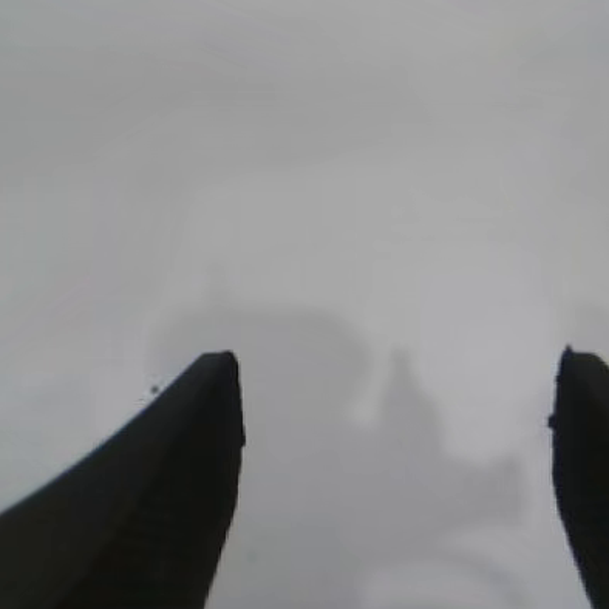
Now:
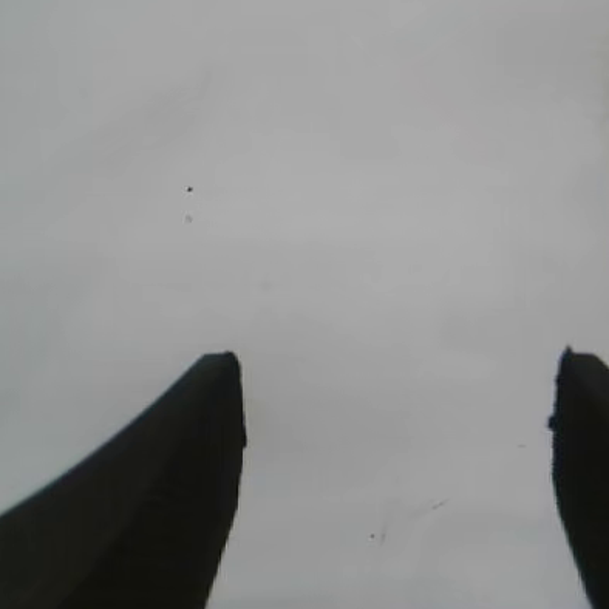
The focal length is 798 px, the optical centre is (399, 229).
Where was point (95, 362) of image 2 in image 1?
out of view
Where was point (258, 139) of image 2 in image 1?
[246, 291]
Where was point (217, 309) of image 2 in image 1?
hidden
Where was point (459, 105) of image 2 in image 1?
[514, 235]
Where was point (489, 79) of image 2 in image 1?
[556, 185]
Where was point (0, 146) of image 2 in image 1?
out of view
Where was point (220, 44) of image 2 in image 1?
[183, 114]
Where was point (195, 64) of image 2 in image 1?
[153, 152]
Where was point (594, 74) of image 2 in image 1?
out of view
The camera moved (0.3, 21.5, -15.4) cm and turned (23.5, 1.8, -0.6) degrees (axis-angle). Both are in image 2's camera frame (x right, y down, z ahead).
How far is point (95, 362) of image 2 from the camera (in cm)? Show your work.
In image 1: out of view, so can't triangulate
Estimated depth ≈ 38.0 cm
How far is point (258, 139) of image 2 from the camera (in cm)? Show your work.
In image 1: (246, 291)
Lens distortion: small
Corrected for the turn = (246, 291) rotated by (-23.5, -1.8, 0.6) degrees = (195, 652)
Shift in y = 652 − 139 = 513 px
Pixels from centre = 652 − 229 = 423 px
Depth = (focal length × move down − pixels from centre × move ahead) / shift = (798 × 21.5 − 423 × (-15.4)) / 513 = (17157 − (-6514.2)) / 513 = 23671.2 / 513 = 46.1 cm
